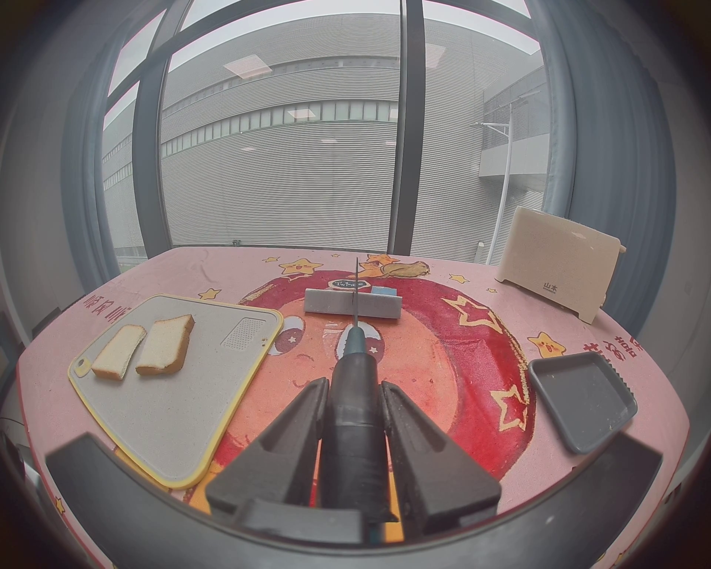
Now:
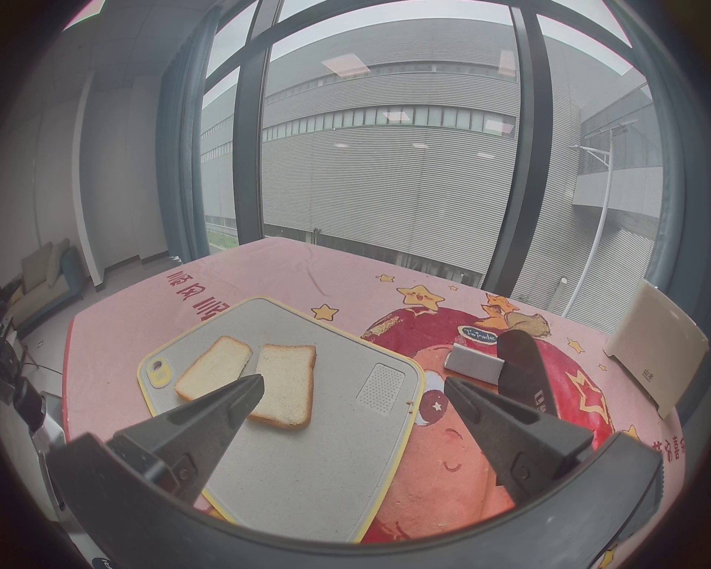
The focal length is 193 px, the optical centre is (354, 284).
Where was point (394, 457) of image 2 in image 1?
[244, 379]
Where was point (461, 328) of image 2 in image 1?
[332, 282]
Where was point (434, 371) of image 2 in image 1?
[296, 316]
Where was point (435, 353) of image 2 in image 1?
[300, 303]
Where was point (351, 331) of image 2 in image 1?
[228, 301]
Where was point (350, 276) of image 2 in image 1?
[238, 264]
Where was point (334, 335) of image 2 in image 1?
[213, 307]
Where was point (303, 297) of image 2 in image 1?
[193, 287]
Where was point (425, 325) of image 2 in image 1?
[297, 285]
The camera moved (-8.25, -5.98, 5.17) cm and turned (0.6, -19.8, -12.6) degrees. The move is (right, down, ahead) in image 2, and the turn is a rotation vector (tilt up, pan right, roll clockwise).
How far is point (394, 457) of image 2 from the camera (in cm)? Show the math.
In image 1: (244, 379)
Lens distortion: too large to triangulate
Depth by eye ~ 10.7 cm
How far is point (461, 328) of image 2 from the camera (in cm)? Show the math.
In image 1: (332, 282)
Lens distortion: too large to triangulate
Depth by eye ~ 25.3 cm
